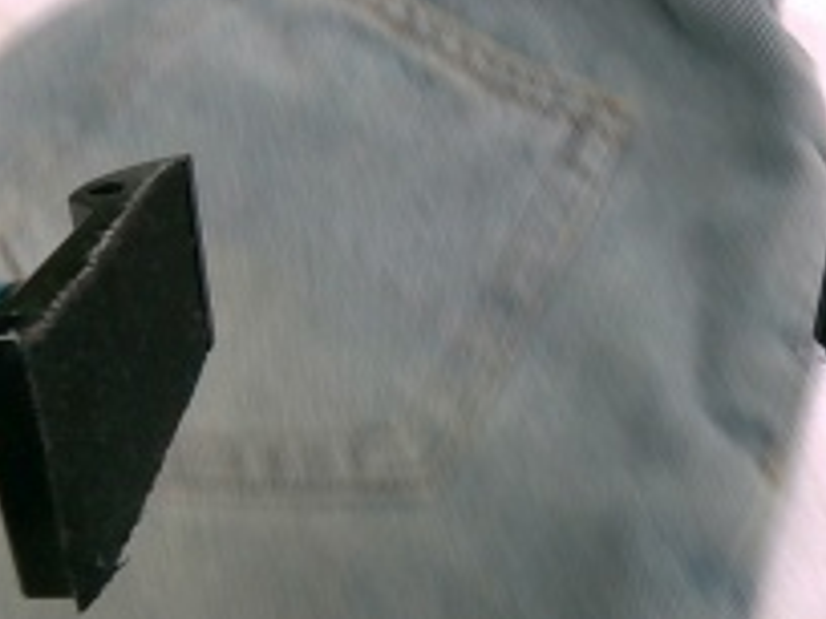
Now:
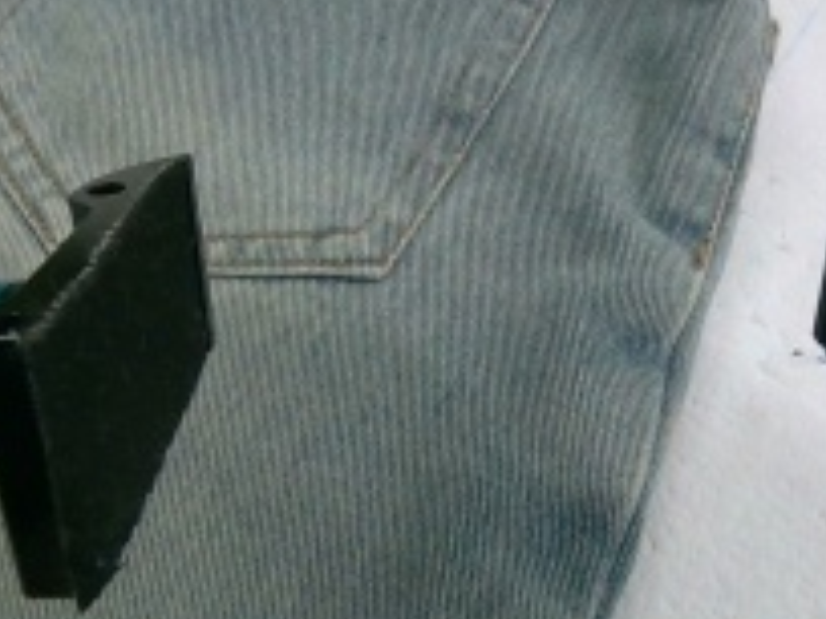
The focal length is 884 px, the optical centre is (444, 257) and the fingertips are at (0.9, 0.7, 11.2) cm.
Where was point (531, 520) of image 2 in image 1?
out of view
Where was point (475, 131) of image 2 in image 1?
[528, 320]
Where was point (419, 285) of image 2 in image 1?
[467, 494]
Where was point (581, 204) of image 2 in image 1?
[640, 403]
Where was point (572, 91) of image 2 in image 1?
[630, 272]
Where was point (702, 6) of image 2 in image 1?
[765, 181]
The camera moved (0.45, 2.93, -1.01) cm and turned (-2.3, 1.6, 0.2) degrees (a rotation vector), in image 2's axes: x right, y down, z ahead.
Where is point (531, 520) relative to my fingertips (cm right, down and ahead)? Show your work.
In image 1: out of view, so can't triangulate
Depth ~ 14.3 cm
Right of the camera = (x - centre x) * depth / focal length = (531 - 444) * 14.3 / 884 = 1.4 cm
Down from the camera = (y - centre y) * depth / focal length = (520 - 257) * 14.3 / 884 = 4.3 cm
Offset = (right, down, depth) - fingertips = (1.4, 4.3, 14.3) - (0.9, 0.7, 11.2) = (0.5, 3.6, 3.1) cm
Would closing now pinch that exact spot? no
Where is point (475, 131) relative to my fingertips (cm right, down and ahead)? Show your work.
In image 1: (528, 320)
Lens distortion: small
Without the rotation = (528, 320) rotated by (2.3, -1.6, -0.2) degrees = (503, 284)
Shift in y = 284 - 131 = 153 px
Pixels from centre = 284 - 257 = 27 px
Depth = (focal length * move down - pixels from centre * move ahead) / shift = (884 * 2.93 - 27 * (-1.01)) / 153 = (2590.12 - (-27.27)) / 153 = 2617.39 / 153 = 17.1 cm
Right of the camera = (x - centre x) * depth / focal length = (475 - 444) * 17.1 / 884 = 0.6 cm
Down from the camera = (y - centre y) * depth / focal length = (131 - 257) * 17.1 / 884 = -2.4 cm
Offset = (right, down, depth) - fingertips = (0.6, -2.4, 17.1) - (0.9, 0.7, 11.2) = (-0.3, -3.1, 5.9) cm
Would closing now pinch that exact spot? no
